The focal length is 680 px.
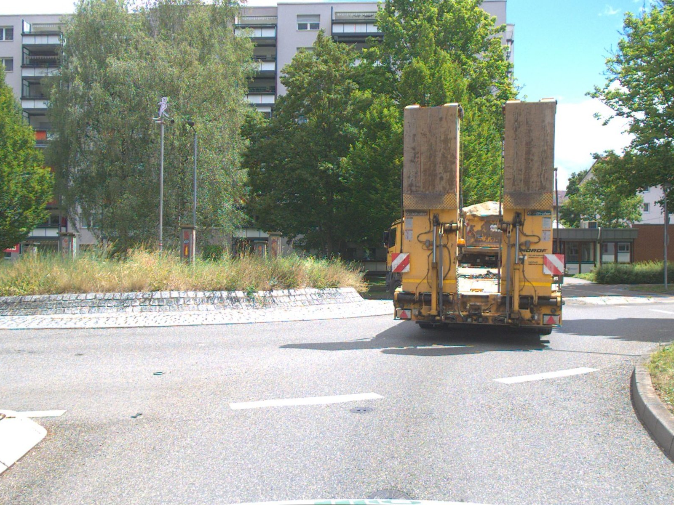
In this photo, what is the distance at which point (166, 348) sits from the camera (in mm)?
9831

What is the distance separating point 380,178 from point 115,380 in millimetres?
24912

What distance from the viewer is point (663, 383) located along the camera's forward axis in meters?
6.57

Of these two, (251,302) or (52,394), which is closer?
(52,394)

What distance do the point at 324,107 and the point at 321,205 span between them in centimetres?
719

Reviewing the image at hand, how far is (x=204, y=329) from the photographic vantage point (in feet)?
38.3

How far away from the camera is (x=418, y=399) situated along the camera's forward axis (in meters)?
6.49

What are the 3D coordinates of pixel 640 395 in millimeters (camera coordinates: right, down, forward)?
(2957, 1324, 6648)

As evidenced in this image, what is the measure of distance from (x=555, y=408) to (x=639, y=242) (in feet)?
151

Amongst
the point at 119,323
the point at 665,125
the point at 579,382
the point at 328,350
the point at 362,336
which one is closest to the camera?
the point at 579,382

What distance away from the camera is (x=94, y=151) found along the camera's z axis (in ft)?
124

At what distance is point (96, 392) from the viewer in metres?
6.85

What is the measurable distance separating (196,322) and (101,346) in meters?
2.54

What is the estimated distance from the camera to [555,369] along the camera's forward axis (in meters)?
8.08

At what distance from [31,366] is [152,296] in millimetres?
5762

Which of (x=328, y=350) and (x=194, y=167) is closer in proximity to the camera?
(x=328, y=350)

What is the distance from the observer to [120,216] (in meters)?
37.4

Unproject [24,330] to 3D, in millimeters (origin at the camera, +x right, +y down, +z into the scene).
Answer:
(-5386, 1273, 11693)

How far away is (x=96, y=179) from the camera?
39.9 m

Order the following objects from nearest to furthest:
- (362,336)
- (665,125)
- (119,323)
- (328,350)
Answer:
(328,350)
(362,336)
(119,323)
(665,125)

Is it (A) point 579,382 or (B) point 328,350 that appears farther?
(B) point 328,350

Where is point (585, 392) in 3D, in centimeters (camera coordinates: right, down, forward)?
(248, 133, 683)

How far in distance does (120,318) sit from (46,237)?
52.9 meters
